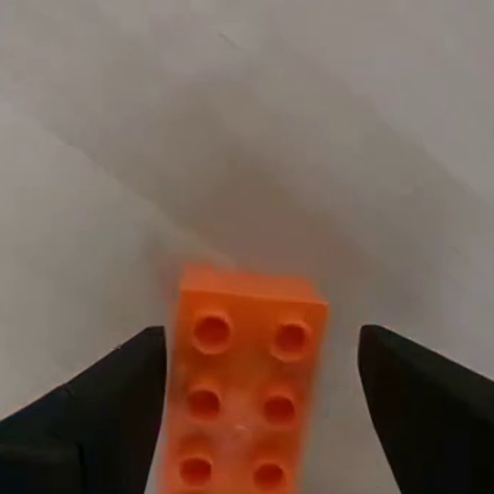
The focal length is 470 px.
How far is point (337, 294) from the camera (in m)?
0.114
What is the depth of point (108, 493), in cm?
6.9
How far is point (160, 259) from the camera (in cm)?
11.1
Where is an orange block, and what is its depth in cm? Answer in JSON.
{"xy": [250, 320], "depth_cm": 9.2}
